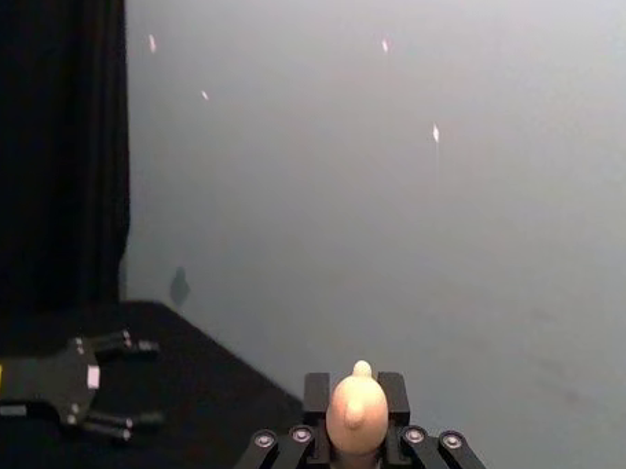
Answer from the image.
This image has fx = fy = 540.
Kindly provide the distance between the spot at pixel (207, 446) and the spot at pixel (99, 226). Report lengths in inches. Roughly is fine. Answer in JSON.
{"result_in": 22}

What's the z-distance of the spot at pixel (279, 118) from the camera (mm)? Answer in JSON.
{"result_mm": 695}

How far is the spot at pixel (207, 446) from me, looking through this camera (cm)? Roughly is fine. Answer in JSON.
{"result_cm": 60}

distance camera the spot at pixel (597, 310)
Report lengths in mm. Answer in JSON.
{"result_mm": 424}

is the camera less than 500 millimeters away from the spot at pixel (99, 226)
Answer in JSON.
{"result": false}

